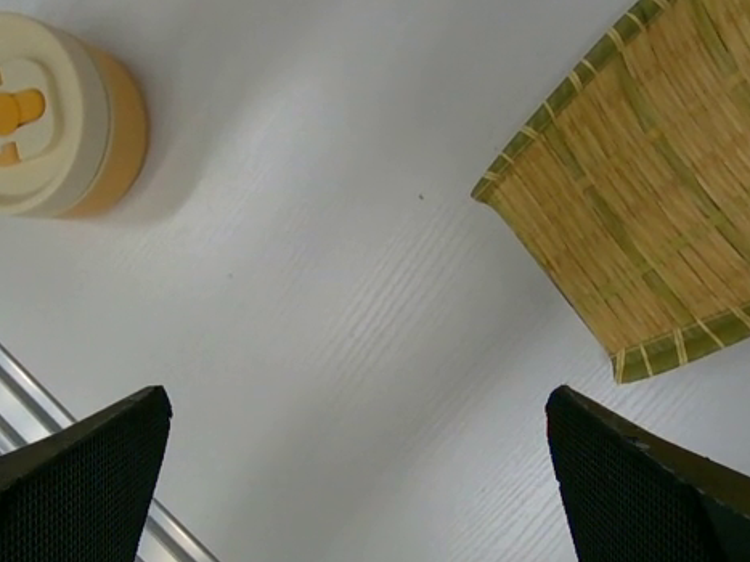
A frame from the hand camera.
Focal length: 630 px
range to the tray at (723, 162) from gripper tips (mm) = 262
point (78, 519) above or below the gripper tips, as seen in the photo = below
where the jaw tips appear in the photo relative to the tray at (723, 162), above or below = below
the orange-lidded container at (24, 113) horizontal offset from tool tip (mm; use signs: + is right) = -193
